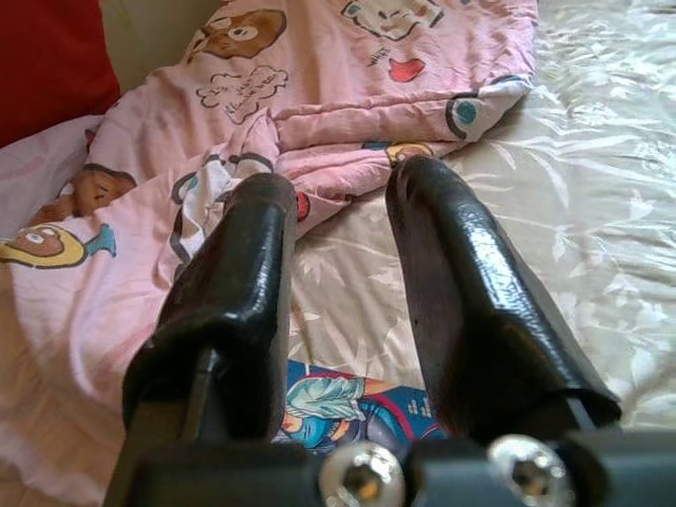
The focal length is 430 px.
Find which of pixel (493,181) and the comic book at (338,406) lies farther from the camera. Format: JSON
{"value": "pixel (493,181)"}
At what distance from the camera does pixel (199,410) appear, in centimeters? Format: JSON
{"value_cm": 6.6}
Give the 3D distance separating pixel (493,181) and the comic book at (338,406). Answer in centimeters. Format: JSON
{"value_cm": 34.8}
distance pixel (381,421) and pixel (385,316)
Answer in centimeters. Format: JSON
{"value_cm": 10.9}
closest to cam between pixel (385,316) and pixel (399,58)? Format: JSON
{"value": "pixel (385,316)"}
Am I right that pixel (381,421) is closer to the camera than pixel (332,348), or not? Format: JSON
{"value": true}
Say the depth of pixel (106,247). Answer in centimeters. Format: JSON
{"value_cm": 40.1}
